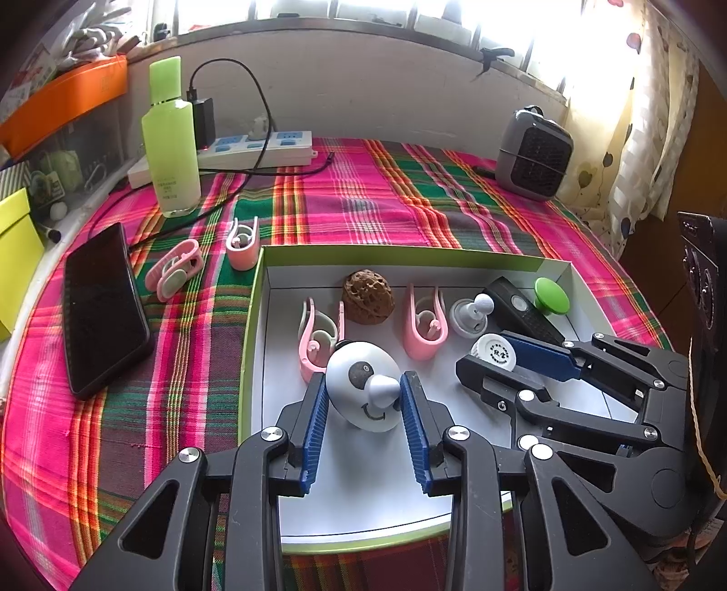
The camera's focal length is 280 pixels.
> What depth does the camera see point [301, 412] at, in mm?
Roughly 90 millimetres from the viewpoint.
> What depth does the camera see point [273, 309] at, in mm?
Roughly 161 millimetres from the viewpoint.
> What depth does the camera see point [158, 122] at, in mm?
Roughly 142 millimetres from the viewpoint.
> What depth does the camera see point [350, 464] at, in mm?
Roughly 114 millimetres from the viewpoint.
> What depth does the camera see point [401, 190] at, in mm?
Roughly 286 millimetres from the viewpoint.
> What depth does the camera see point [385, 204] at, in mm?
Roughly 248 millimetres from the viewpoint.
